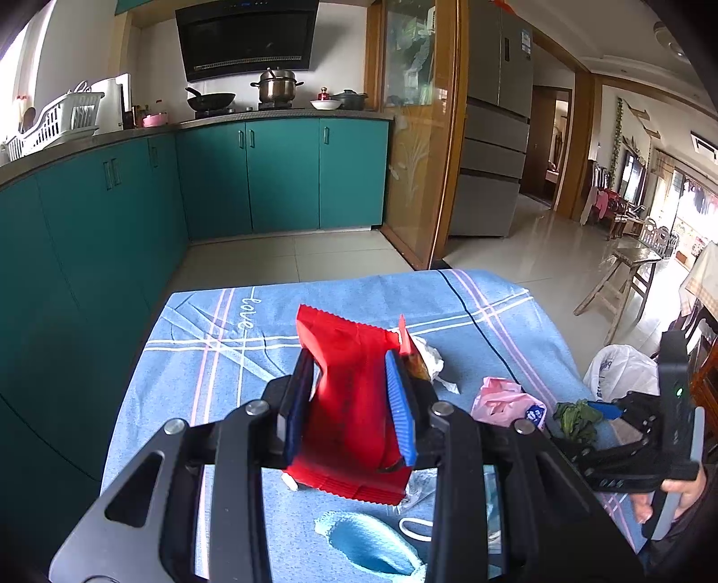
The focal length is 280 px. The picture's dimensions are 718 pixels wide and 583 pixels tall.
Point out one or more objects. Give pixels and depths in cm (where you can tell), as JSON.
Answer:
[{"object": "red snack wrapper", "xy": [355, 404], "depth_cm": 9.6}, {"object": "blue tablecloth", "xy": [216, 372], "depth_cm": 25.6}, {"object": "wooden stool", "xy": [624, 287]}]

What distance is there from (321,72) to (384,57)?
48.4cm

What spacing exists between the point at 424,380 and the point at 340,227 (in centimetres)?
175.4

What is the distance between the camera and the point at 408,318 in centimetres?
34.4

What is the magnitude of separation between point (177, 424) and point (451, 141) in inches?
48.55

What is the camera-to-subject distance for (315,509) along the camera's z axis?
6.04 inches

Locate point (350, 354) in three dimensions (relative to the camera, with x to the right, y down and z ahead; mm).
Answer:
(1, 28, 115)

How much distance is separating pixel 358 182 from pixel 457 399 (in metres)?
1.595

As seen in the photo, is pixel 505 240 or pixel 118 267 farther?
pixel 505 240

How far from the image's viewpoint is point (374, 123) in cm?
144.4

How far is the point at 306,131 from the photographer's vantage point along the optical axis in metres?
1.382

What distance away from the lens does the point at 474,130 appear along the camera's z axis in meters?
1.408

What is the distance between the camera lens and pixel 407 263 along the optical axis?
1527 mm

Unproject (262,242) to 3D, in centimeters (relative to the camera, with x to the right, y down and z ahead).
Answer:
(-53.3, -28.7, 164.6)

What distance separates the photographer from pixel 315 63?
1.522m

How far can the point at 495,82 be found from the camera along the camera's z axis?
122.5 centimetres

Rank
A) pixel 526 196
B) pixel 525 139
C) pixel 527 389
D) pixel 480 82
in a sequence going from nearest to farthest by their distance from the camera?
1. pixel 527 389
2. pixel 480 82
3. pixel 525 139
4. pixel 526 196

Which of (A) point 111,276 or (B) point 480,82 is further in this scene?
(B) point 480,82
